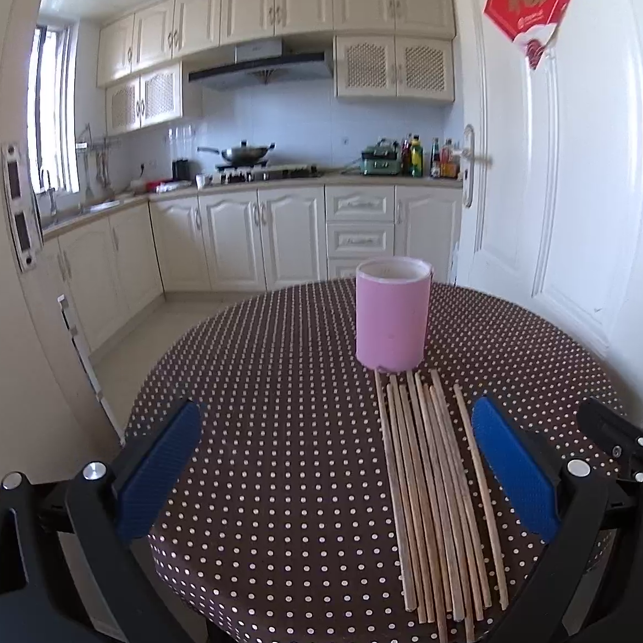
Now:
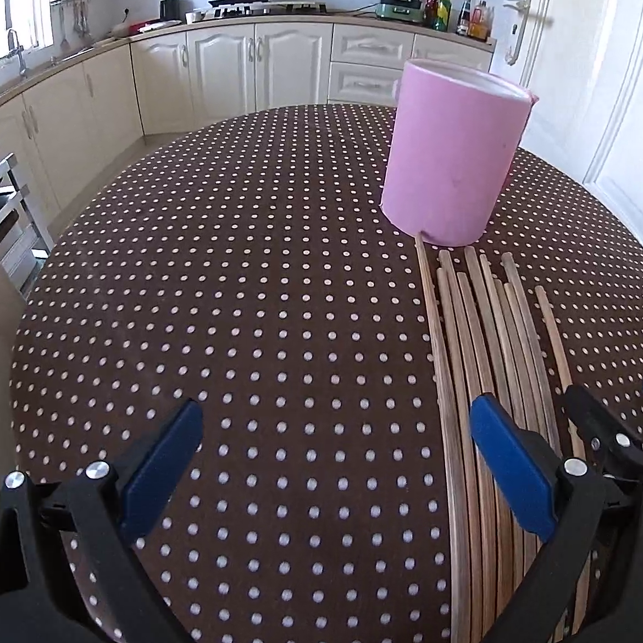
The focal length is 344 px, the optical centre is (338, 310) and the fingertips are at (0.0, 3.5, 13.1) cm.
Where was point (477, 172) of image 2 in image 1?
[403, 328]
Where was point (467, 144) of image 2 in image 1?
[393, 314]
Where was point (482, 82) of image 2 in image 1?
[403, 270]
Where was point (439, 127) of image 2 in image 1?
[376, 308]
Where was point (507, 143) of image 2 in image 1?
[418, 307]
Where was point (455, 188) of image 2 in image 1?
[391, 339]
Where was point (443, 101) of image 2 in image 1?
[375, 294]
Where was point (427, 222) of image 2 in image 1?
[381, 360]
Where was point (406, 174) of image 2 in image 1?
[364, 336]
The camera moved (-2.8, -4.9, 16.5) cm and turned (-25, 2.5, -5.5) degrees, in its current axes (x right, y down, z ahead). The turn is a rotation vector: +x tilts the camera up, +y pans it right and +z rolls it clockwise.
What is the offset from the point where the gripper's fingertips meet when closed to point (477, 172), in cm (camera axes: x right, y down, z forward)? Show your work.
Same point in image 1: (403, 328)
Lens distortion: too large to triangulate
Depth by eye ≈ 19.6 cm
Right of the camera ≈ 9.0 cm
Down from the camera ≈ -8.9 cm
Offset = (right, down, depth) − fingertips = (9.0, -8.9, 19.6) − (0.0, 3.5, 13.1) = (9.0, -12.4, 6.5) cm
Between the fingers? no
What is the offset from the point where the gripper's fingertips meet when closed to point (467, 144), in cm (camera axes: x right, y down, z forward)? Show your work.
Same point in image 1: (393, 314)
Lens distortion: too large to triangulate
Depth by eye ≈ 18.1 cm
Right of the camera ≈ 7.9 cm
Down from the camera ≈ -10.1 cm
Offset = (right, down, depth) − fingertips = (7.9, -10.1, 18.1) − (0.0, 3.5, 13.1) = (7.9, -13.6, 5.0) cm
Between the fingers? no
